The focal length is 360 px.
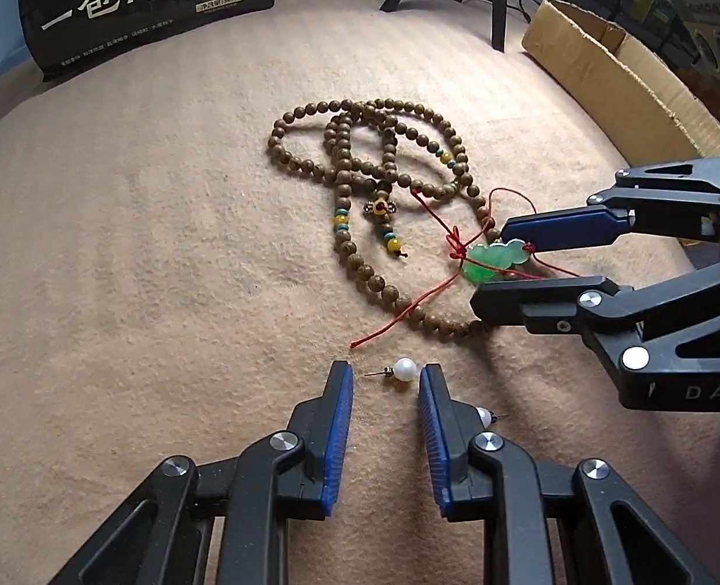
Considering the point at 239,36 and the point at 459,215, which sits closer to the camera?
the point at 459,215

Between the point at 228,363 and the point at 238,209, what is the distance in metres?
0.069

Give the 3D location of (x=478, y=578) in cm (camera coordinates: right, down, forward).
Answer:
(4.2, 10.9, 9.7)

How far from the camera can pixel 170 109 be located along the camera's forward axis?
0.576 ft

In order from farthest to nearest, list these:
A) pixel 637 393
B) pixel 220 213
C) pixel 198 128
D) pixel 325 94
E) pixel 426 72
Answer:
pixel 426 72 > pixel 325 94 > pixel 198 128 > pixel 220 213 > pixel 637 393

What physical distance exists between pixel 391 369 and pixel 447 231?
0.227ft

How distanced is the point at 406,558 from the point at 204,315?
0.385 ft

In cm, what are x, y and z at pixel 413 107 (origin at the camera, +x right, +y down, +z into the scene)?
(3.1, -10.9, 18.9)

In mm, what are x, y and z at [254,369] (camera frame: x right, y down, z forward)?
(-38, 28, 124)

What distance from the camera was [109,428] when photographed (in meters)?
0.105

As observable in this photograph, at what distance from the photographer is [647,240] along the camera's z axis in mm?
178

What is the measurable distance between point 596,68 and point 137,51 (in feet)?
1.243

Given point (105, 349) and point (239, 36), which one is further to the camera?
point (239, 36)

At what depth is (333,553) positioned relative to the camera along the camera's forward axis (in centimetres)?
9.9

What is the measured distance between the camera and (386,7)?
0.884 feet

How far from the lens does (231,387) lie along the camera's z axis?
0.120 meters

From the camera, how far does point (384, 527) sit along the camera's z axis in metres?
0.105

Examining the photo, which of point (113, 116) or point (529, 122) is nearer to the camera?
point (113, 116)

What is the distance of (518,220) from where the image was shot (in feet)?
0.472

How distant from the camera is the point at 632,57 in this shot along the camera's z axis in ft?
0.852

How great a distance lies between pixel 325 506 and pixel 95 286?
133 millimetres

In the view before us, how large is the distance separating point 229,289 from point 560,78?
31.6cm

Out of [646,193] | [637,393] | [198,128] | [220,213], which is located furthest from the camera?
[198,128]
